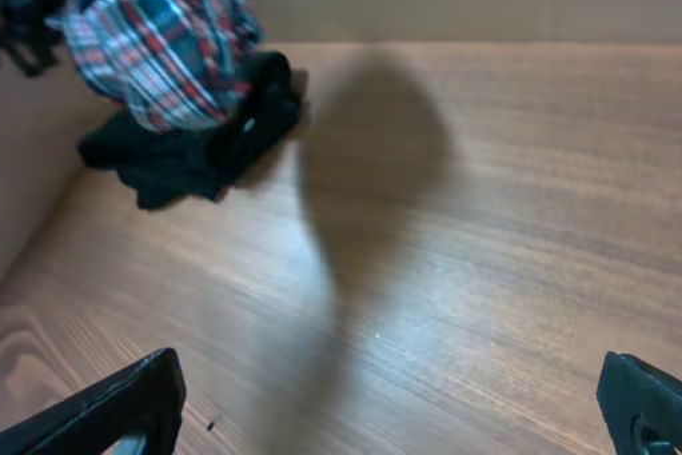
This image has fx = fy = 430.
Relative move from jaws to the plaid garment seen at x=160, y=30 (inches)? Roughly is fine.
7 inches left, 2 inches up and 11 inches forward in the hand's frame.
